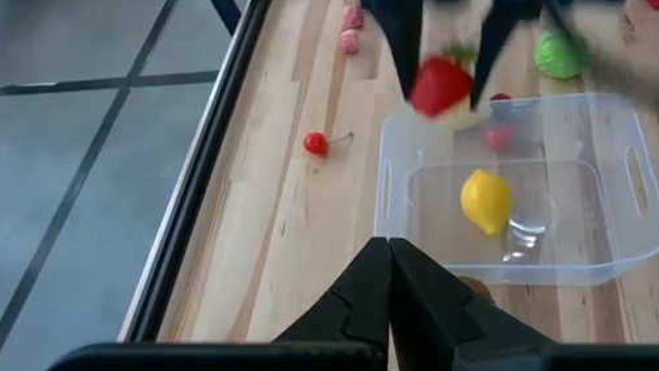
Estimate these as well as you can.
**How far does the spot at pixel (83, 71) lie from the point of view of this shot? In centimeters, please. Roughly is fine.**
Approximately 221 cm.

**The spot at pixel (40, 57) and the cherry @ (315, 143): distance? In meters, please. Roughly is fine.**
Around 2.56 m.

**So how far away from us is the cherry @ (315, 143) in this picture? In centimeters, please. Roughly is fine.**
The depth is 46 cm.

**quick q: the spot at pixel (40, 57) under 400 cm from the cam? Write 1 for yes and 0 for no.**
1

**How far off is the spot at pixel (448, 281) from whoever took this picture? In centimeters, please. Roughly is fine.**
I'd estimate 8 cm.

